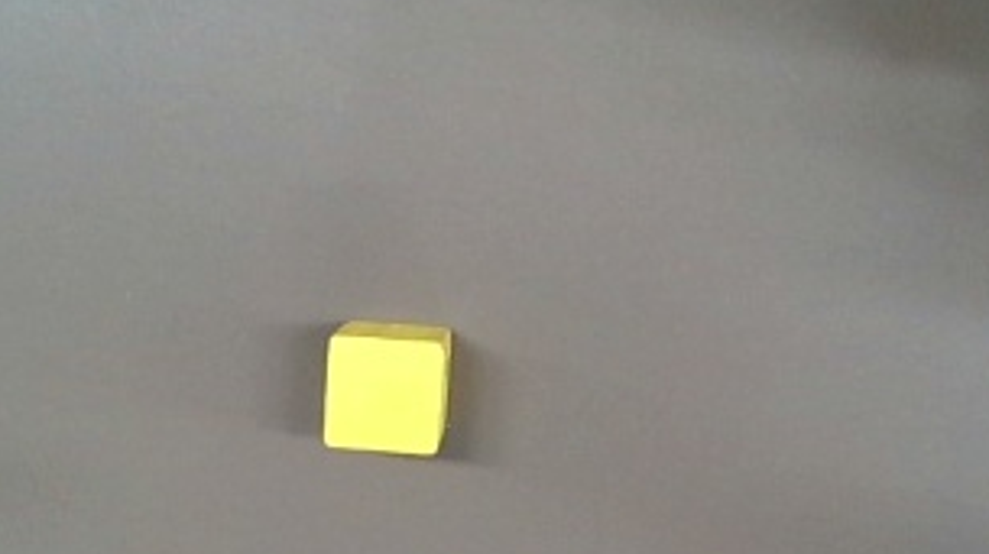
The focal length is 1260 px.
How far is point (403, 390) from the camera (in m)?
0.536
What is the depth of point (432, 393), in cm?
53.5
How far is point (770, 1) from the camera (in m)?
0.549
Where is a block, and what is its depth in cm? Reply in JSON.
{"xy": [387, 370], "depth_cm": 53.5}
